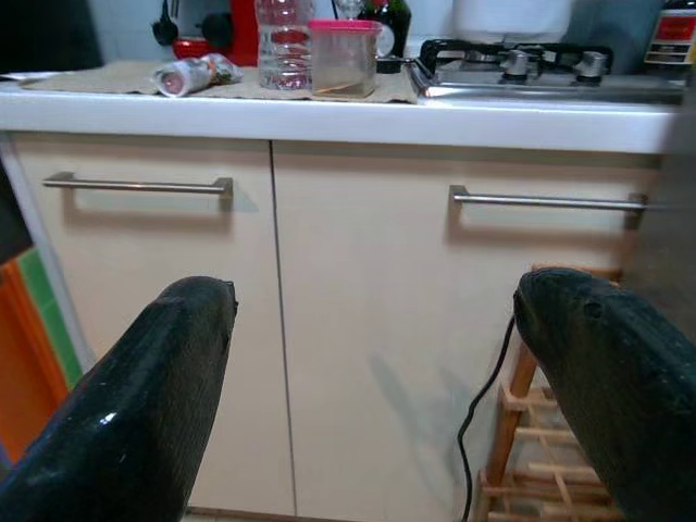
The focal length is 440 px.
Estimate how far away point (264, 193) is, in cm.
47.3
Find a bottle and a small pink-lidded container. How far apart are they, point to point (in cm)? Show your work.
Bottle: pixel (281, 19), depth ≈ 45.1 cm
Small pink-lidded container: pixel (344, 44), depth ≈ 41.4 cm
Difference in the image plane ≈ 7.8 cm
Depth difference = 45.1 - 41.4 = 3.7 cm
Distance = √(difference in the image plane² + depth difference²) = √(7.8² + 3.7²) = 8.6 cm
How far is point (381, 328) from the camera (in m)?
0.537
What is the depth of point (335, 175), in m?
0.455
